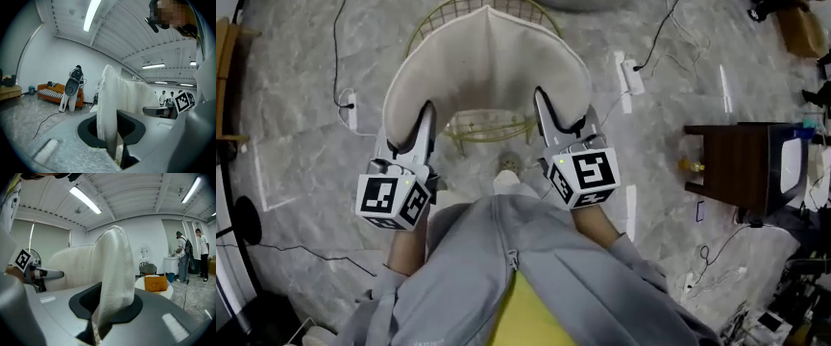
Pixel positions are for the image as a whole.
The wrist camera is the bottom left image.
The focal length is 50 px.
Which object, the surface at (x=110, y=220) or the surface at (x=117, y=211), has more distance to the camera?
The surface at (x=110, y=220).
Need the camera-distance difference: the surface at (x=126, y=224) minus the surface at (x=155, y=246).
Approx. 0.42 m.
Compute the depth of the surface at (x=133, y=239) in camera coordinates.
Approx. 2.21 m.
What depth does the camera see the surface at (x=66, y=217) at?
Approx. 1.68 m.
